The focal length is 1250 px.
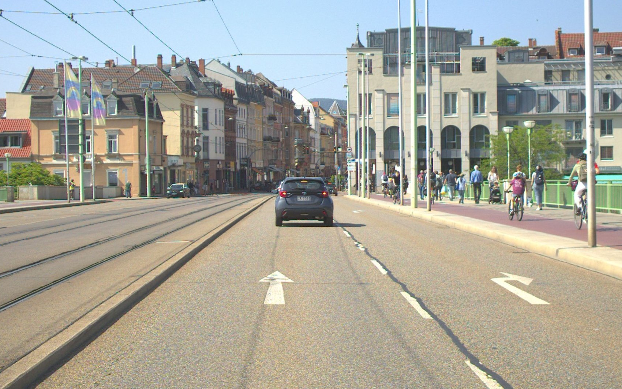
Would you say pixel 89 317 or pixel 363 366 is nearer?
pixel 363 366

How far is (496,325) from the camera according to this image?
497 inches

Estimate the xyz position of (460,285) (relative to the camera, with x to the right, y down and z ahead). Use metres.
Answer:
(2.03, 1.23, 17.05)

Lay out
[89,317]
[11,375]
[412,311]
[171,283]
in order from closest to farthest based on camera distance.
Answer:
[11,375], [89,317], [412,311], [171,283]

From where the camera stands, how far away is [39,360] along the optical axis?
30.9 feet

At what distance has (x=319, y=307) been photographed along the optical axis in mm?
14244

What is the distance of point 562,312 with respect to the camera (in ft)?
45.1

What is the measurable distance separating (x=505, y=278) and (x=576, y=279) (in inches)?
41.1

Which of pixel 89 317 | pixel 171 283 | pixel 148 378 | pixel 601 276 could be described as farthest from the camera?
pixel 601 276

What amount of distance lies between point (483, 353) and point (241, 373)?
228 centimetres

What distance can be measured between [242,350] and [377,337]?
1.44 meters

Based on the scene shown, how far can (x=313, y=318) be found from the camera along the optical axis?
1316 centimetres

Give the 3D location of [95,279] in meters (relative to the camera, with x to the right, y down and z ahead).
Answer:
(-2.91, 1.13, 16.91)

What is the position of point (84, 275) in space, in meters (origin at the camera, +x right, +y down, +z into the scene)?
(-3.20, 1.14, 17.76)

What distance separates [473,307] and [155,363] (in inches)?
209

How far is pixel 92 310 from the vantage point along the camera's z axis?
12.9 m

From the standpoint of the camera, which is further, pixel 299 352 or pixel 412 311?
pixel 412 311

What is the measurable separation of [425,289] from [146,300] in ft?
12.6

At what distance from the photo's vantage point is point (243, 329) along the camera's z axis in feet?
39.6

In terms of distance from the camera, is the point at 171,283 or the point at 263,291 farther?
the point at 171,283

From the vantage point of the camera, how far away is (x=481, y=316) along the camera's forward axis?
13.3m

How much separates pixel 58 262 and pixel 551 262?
8.29 meters

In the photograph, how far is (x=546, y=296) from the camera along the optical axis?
15693 mm
